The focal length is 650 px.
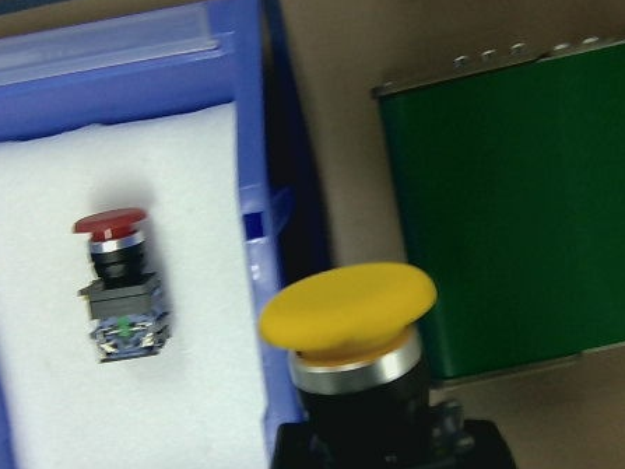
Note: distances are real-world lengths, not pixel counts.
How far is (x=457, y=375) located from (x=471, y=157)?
11.5cm

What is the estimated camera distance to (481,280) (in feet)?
1.09

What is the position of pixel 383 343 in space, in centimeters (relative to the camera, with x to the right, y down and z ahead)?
(1.7, 2.5, 15.0)

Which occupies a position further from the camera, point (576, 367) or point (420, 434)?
point (576, 367)

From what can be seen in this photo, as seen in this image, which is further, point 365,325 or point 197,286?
point 197,286

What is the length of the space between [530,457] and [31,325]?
1.064 ft

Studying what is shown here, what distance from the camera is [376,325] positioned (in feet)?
0.48

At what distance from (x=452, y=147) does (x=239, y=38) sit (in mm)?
119

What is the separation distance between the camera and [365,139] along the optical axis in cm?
39.3

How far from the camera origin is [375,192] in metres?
0.40

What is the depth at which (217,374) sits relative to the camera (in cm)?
39.3

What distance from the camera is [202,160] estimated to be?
0.38 meters

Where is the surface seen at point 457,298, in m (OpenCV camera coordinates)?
(0.075, 0.033, 0.333)

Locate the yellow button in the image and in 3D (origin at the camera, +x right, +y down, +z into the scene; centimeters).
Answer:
[348, 307], at (0.9, 1.7, 15.2)

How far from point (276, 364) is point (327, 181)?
0.15 meters

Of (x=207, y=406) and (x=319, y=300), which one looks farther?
(x=207, y=406)

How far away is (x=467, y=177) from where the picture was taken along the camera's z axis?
324mm

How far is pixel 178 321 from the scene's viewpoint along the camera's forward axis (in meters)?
0.39
